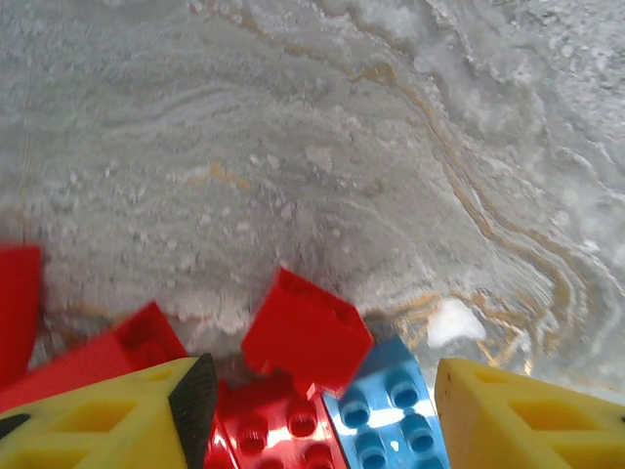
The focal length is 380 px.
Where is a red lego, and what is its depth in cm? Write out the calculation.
Pixel: (307, 332)
Endpoints: (258, 313), (358, 366)
Size in pixels = sqrt((358 - 258)^2 + (366 - 313)^2) = 113 px
Actual size ≈ 3.1 cm
Distance = focal length * actual size / size in pixels = 380 * 3.1 / 113 = 10.4 cm
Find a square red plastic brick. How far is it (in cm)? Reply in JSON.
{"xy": [271, 429], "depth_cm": 11.8}
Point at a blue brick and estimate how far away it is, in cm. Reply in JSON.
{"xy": [385, 422], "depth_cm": 11.9}
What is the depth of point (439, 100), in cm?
12.9
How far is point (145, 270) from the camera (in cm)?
12.9
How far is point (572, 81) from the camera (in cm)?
13.1
